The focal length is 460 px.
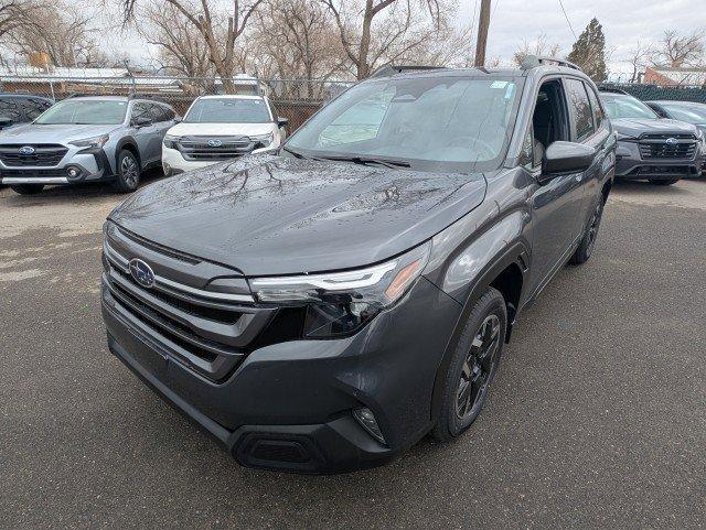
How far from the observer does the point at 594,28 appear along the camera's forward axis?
5409cm

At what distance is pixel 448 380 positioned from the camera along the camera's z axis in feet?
6.31

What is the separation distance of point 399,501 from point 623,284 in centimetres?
345

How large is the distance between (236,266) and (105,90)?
73.1ft

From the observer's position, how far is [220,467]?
2141 millimetres

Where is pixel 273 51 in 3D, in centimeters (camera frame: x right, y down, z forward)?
(-452, -1208, 2597)

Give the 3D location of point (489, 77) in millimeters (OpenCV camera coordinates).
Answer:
(842, -1159, 2844)

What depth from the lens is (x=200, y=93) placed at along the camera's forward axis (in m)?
18.6

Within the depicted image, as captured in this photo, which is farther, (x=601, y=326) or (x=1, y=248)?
(x=1, y=248)

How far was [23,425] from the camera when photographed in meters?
2.39

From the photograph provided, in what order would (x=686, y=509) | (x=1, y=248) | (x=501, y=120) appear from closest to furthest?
1. (x=686, y=509)
2. (x=501, y=120)
3. (x=1, y=248)

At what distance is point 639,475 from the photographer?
6.96 feet

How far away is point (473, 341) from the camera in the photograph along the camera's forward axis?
2.11m

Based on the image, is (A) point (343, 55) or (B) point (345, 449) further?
(A) point (343, 55)

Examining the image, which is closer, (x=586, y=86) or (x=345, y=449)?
(x=345, y=449)

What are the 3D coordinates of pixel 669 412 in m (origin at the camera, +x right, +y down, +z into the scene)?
(1.76, 0.82, 2.56)

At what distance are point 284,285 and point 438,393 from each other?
77cm

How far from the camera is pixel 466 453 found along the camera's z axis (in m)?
2.25

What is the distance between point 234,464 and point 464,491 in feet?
3.49

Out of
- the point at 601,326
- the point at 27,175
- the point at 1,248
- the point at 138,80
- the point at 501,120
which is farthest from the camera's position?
the point at 138,80

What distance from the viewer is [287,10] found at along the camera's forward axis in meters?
22.2

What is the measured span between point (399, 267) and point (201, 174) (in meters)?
1.50

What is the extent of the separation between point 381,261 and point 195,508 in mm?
1341
